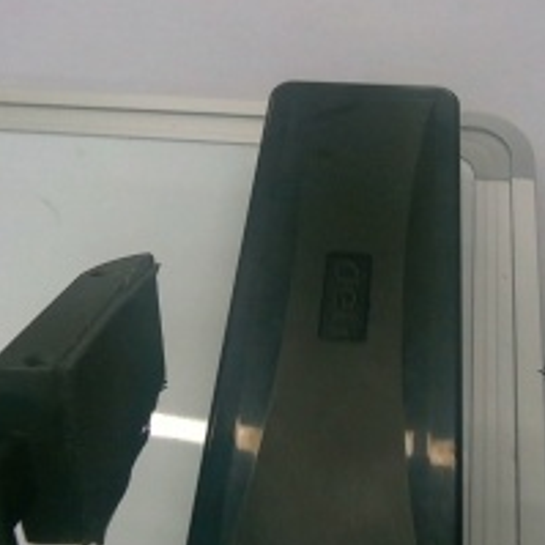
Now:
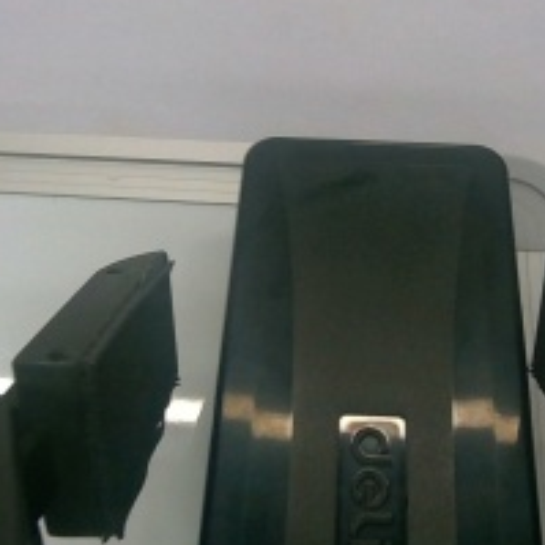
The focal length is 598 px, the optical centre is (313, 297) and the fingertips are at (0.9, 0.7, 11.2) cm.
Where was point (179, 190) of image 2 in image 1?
[220, 135]
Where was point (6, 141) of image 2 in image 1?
[95, 99]
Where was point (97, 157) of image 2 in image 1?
[161, 111]
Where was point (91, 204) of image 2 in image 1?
[157, 145]
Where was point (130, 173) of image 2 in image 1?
[185, 122]
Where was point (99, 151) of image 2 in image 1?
[163, 107]
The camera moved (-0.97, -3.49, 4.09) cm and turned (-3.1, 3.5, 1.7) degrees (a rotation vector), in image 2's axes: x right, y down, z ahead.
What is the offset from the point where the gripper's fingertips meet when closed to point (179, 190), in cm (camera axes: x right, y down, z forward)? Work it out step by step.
Match in image 1: (220, 135)
Lens distortion: small
With the camera's turn undone = (220, 135) rotated by (3.1, -3.5, -1.7) degrees = (175, 101)
Disparity in y = 101 - 190 = -89 px
Pixels from centre = 101 - 297 = -196 px
Depth = (focal length × move down - pixels from centre × move ahead) / disparity = (598 × (-3.49) - (-196) × 4.09) / (-89) = (-2087.02 - (-801.64)) / (-89) = -1285.38 / (-89) = 14.4 cm
Right of the camera = (x - centre x) × depth / focal length = (179 - 313) × 14.4 / 598 = -3.2 cm
Down from the camera = (y - centre y) × depth / focal length = (190 - 297) × 14.4 / 598 = -2.6 cm
Offset = (right, down, depth) - fingertips = (-3.2, -2.6, 14.4) - (0.9, 0.7, 11.2) = (-4.1, -3.3, 3.2) cm
Between the fingers? no
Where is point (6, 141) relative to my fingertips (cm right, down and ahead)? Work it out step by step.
Match in image 1: (95, 99)
Lens distortion: small
With the camera's turn undone = (95, 99) rotated by (3.1, -3.5, -1.7) degrees = (41, 64)
Disparity in y = 64 - 141 = -77 px
Pixels from centre = 64 - 297 = -233 px
Depth = (focal length × move down - pixels from centre × move ahead) / disparity = (598 × (-3.49) - (-233) × 4.09) / (-77) = (-2087.02 - (-952.97)) / (-77) = -1134.05 / (-77) = 14.7 cm
Right of the camera = (x - centre x) × depth / focal length = (6 - 313) × 14.7 / 598 = -7.5 cm
Down from the camera = (y - centre y) × depth / focal length = (141 - 297) × 14.7 / 598 = -3.8 cm
Offset = (right, down, depth) - fingertips = (-7.5, -3.8, 14.7) - (0.9, 0.7, 11.2) = (-8.4, -4.5, 3.5) cm
Between the fingers? no
